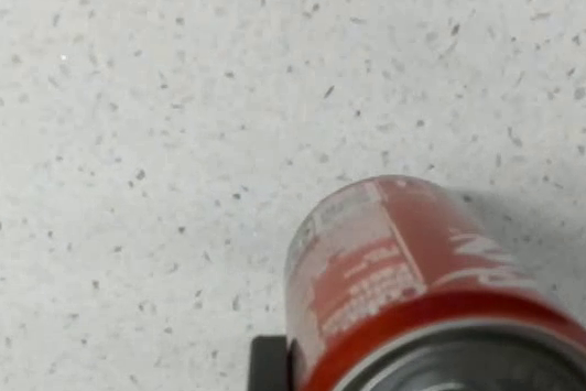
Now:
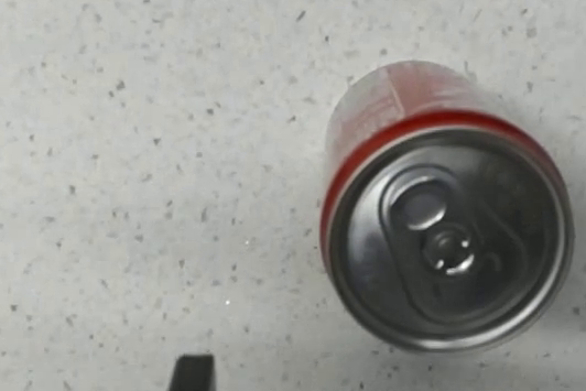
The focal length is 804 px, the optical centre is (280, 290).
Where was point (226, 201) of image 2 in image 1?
[259, 287]
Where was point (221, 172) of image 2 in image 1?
[253, 257]
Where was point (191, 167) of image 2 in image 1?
[220, 255]
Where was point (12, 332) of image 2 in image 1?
out of view
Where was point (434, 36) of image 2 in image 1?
[474, 104]
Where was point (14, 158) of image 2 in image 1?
[34, 255]
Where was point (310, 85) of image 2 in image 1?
[342, 162]
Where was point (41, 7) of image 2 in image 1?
[53, 99]
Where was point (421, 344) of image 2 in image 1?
out of view
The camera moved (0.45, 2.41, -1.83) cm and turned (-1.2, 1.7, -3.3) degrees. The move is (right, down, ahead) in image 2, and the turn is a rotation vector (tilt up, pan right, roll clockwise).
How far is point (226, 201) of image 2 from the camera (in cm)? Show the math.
Same point in image 1: (259, 287)
Lens distortion: small
Corrected for the turn = (259, 287) rotated by (1.2, -1.7, 3.3) degrees = (236, 268)
Disparity in y = 268 - 201 = 67 px
Pixels from centre = 268 - 290 = -22 px
Depth = (focal length · move down - pixels from centre · move ahead) / disparity = (804 · 2.41 - (-22) · (-1.83)) / 67 = (1937.64 - 40.26) / 67 = 1897.38 / 67 = 28.3 cm
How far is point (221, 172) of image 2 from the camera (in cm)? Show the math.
Same point in image 1: (253, 257)
Lens distortion: small
Corrected for the turn = (253, 257) rotated by (1.2, -1.7, 3.3) degrees = (231, 238)
Disparity in y = 238 - 172 = 66 px
Pixels from centre = 238 - 290 = -52 px
Depth = (focal length · move down - pixels from centre · move ahead) / disparity = (804 · 2.41 - (-52) · (-1.83)) / 66 = (1937.64 - 95.16) / 66 = 1842.48 / 66 = 27.9 cm
